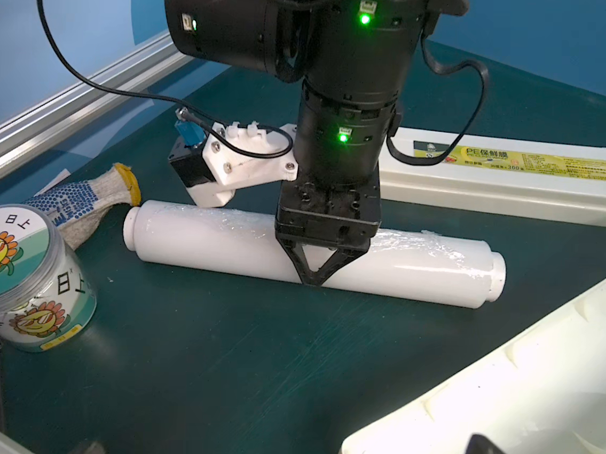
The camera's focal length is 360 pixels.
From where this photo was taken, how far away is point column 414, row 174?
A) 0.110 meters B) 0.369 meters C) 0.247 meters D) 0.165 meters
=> B)
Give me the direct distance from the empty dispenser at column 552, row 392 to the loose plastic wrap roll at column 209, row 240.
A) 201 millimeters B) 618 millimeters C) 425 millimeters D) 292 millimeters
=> D)
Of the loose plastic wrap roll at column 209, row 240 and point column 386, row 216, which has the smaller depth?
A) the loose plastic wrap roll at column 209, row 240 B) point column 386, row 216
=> A)
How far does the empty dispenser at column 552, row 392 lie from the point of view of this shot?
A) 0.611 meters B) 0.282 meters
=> B)
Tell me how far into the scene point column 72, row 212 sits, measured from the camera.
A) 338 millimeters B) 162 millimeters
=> A)
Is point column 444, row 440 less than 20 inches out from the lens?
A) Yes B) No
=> A)
